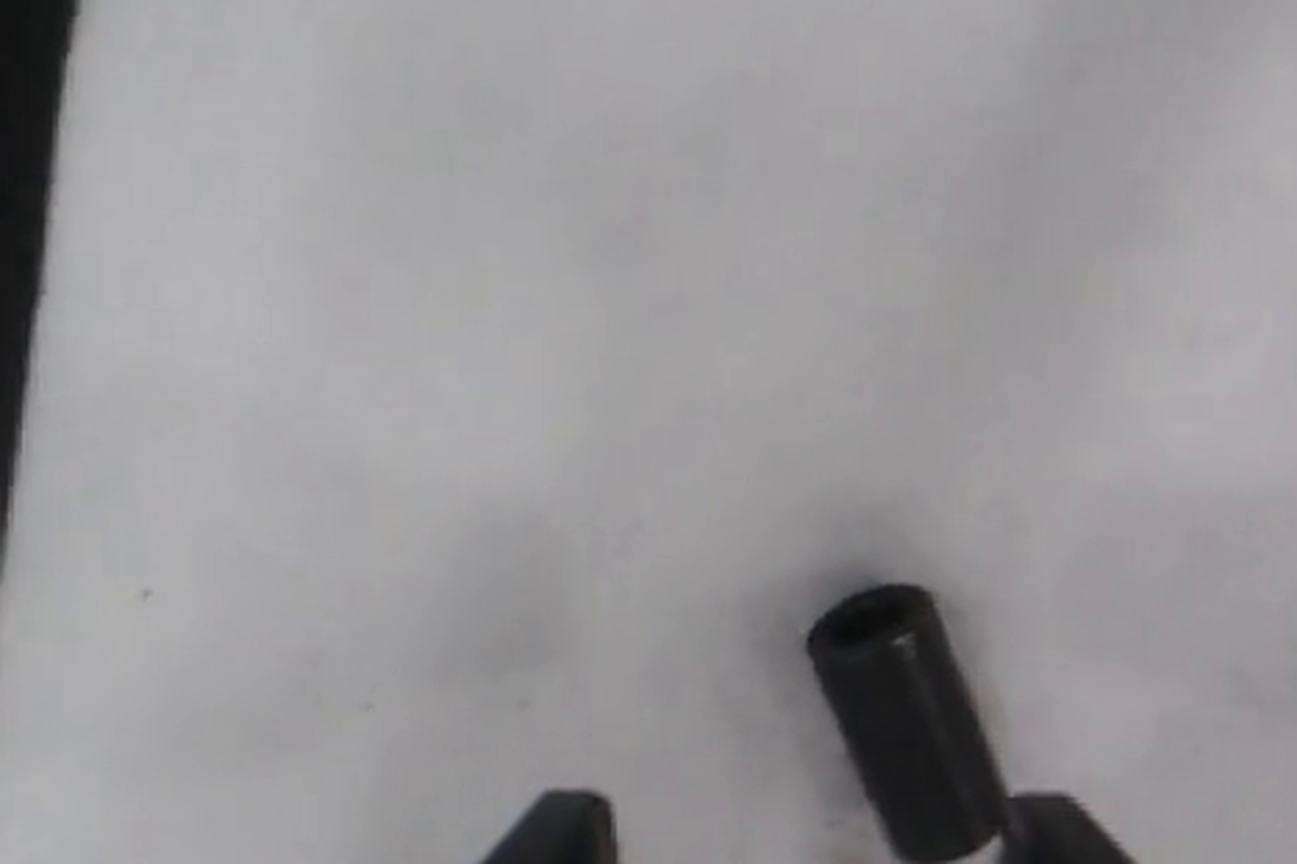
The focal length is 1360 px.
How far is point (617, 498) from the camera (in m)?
0.181
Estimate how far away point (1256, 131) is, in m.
0.166
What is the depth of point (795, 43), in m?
0.161
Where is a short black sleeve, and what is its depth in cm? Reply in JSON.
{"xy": [912, 720], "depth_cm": 16.4}
